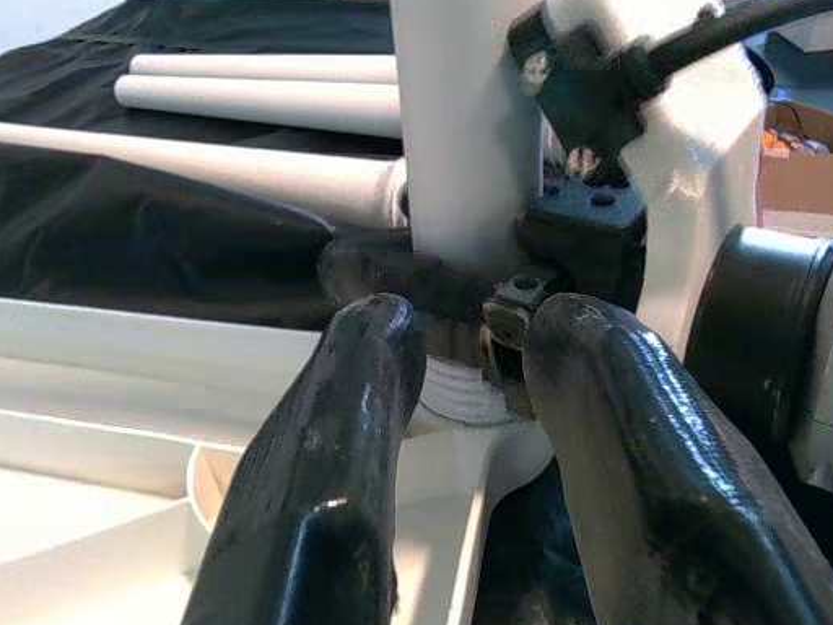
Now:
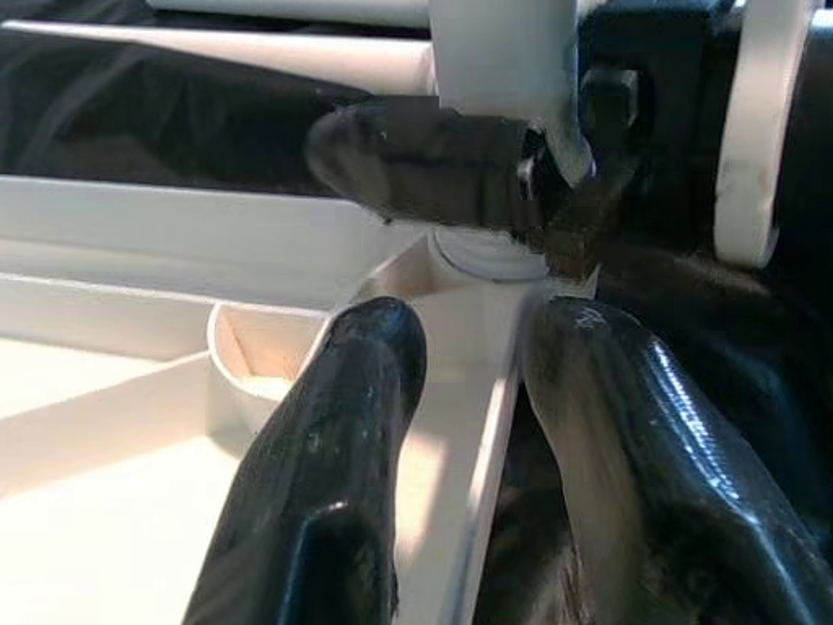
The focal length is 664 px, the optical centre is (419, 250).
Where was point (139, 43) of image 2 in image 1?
[110, 154]
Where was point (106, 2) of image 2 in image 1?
[79, 99]
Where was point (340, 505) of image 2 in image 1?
on the gripper
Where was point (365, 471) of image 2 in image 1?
on the gripper
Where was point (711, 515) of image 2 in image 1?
on the gripper
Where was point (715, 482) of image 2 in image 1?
on the gripper
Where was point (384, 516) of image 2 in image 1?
on the gripper
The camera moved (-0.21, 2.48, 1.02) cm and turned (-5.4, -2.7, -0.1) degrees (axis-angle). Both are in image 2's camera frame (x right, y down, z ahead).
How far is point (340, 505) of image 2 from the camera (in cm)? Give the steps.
Match in image 1: it moves with the camera, so can't triangulate
Depth ≈ 5.9 cm
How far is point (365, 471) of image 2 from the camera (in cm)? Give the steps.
Match in image 1: it moves with the camera, so can't triangulate
Depth ≈ 6.3 cm
